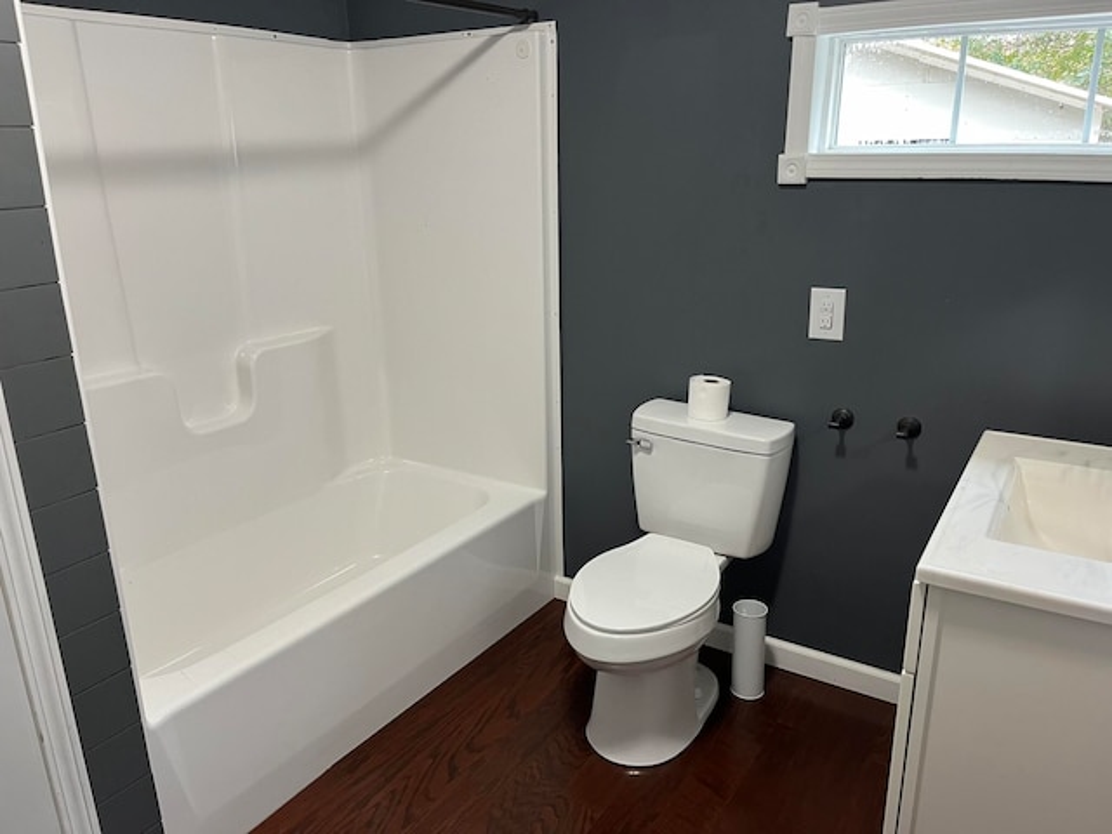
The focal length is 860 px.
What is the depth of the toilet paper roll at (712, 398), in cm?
219.7
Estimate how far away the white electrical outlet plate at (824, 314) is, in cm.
209.0
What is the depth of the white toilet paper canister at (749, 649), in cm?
229.3
